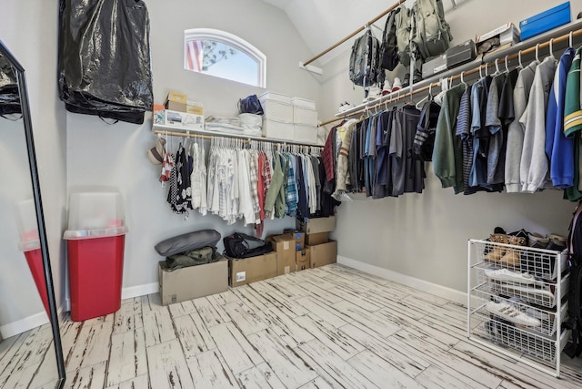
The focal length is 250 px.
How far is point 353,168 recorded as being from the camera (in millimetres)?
2559

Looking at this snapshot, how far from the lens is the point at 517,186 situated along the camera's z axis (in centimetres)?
149

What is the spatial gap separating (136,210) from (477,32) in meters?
3.44

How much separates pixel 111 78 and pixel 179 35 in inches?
48.5

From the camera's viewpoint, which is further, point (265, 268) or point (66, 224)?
point (265, 268)

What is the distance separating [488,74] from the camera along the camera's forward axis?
1922mm

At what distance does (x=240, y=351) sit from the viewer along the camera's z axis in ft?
5.29

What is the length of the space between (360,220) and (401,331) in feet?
4.96

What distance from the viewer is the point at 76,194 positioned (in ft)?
6.61

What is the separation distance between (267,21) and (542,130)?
3.23 metres

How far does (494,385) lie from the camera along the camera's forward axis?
4.34 feet

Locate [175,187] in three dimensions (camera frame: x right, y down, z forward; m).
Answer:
(-1.08, -0.07, 2.37)

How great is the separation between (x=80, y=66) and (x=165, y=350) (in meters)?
1.98

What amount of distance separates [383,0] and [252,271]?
3178mm

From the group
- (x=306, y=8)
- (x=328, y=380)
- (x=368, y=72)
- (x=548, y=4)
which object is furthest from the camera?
(x=306, y=8)

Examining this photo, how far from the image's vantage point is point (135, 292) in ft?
7.98

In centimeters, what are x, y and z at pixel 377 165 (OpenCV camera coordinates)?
(77, -26, 227)

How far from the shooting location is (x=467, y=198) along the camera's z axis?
2.23 m

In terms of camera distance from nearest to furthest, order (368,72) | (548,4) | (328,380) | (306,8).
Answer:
(328,380), (548,4), (368,72), (306,8)

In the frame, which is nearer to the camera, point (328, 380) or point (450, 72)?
point (328, 380)

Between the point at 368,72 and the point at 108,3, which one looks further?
the point at 368,72

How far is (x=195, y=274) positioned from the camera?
7.77 feet

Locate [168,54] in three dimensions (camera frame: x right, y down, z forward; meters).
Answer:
(-1.27, -1.46, 2.64)
